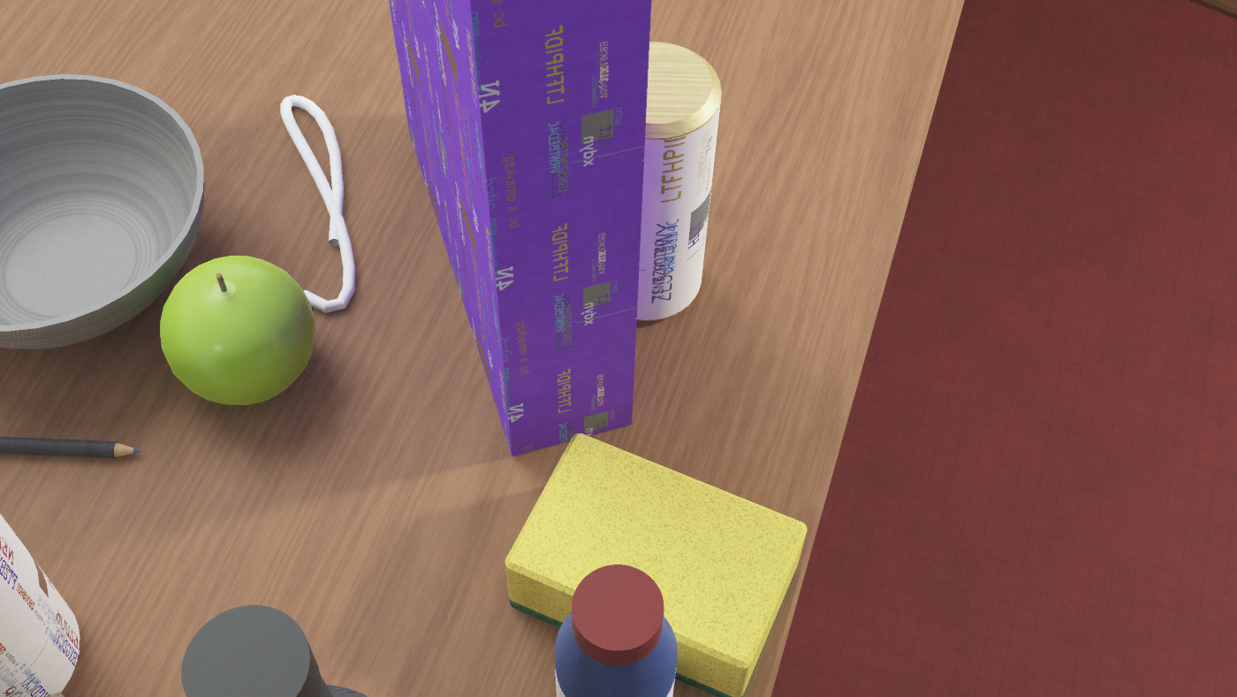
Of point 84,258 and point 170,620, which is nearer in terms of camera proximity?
point 170,620

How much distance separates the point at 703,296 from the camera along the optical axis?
686 millimetres

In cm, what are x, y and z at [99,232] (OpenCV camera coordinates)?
(-25.0, -5.6, 69.7)

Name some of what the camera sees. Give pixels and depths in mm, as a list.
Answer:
- sponge (670,537): 571 mm

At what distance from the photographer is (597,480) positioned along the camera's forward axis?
23.01 inches

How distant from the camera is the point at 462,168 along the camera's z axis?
542 millimetres

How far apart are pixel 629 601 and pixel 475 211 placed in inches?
6.25

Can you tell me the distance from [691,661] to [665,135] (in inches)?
8.06

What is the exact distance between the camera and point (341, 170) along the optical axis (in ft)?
2.366

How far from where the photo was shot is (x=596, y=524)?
57.4cm

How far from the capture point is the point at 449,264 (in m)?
0.695

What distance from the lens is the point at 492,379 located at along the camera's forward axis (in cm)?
63.5

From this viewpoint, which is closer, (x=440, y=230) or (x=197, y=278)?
(x=197, y=278)

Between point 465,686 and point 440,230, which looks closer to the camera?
point 465,686

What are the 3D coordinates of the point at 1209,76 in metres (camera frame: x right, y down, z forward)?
(0.708, -0.326, 1.733)

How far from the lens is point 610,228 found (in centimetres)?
52.3

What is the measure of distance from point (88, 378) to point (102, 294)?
0.145ft

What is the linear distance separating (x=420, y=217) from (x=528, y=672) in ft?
0.792
